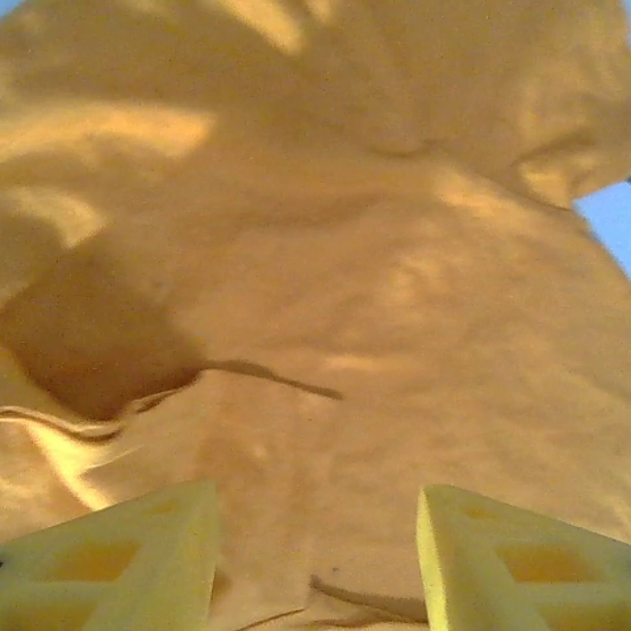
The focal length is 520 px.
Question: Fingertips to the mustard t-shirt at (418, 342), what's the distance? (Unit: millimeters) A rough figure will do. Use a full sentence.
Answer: From the end effector fingertips to the mustard t-shirt at (418, 342) it is 141 millimetres.

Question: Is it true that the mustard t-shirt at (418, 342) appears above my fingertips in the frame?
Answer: Yes.

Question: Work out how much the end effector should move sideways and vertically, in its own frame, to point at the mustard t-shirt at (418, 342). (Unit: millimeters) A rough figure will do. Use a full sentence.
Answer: To line the gripper up with the mustard t-shirt at (418, 342) in its own frame, it should move 45 millimetres to the right and 37 millimetres down.

